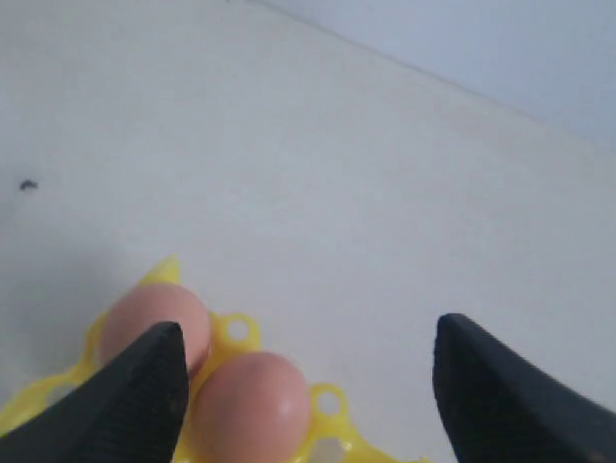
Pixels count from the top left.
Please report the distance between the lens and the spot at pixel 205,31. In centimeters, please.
About 35.6 cm.
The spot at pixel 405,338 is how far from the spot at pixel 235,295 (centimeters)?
About 9.6 cm.
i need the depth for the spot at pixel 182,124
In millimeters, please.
About 314 mm.
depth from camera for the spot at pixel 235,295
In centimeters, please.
About 26.8 cm.
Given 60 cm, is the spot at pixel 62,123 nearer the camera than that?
Yes.
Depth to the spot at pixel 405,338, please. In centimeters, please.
About 27.8 cm.
